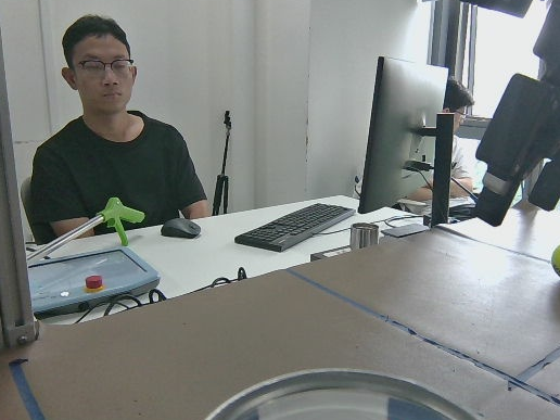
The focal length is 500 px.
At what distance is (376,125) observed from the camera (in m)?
0.983

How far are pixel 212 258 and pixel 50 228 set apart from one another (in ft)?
1.723

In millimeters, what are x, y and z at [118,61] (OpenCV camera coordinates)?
(-429, -397, 1371)

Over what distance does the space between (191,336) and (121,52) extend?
101.1 cm

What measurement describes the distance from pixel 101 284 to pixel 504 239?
30.95 inches

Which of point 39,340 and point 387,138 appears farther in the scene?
point 387,138

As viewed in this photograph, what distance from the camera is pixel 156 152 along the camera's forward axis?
1.535 metres

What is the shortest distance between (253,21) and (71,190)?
1461 mm

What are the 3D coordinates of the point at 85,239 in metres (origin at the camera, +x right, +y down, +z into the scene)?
(-0.472, 0.071, 1.250)

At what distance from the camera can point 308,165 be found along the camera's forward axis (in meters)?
2.414

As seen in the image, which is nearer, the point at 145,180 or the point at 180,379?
the point at 180,379

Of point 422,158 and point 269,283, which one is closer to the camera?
point 269,283

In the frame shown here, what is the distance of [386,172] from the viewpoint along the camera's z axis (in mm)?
1077

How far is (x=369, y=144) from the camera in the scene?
0.993m

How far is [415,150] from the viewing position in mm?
1206

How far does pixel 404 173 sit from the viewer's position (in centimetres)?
117.5

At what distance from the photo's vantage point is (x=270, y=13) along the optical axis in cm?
240.3

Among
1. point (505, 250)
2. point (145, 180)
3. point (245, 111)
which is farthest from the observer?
point (245, 111)

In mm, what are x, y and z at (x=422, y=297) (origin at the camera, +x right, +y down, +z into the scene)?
(207, 128, 723)

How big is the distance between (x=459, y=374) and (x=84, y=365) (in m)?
0.399

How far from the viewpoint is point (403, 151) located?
113.7 cm

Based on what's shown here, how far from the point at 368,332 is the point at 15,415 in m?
0.382

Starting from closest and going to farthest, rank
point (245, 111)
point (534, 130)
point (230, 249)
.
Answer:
point (534, 130) → point (230, 249) → point (245, 111)
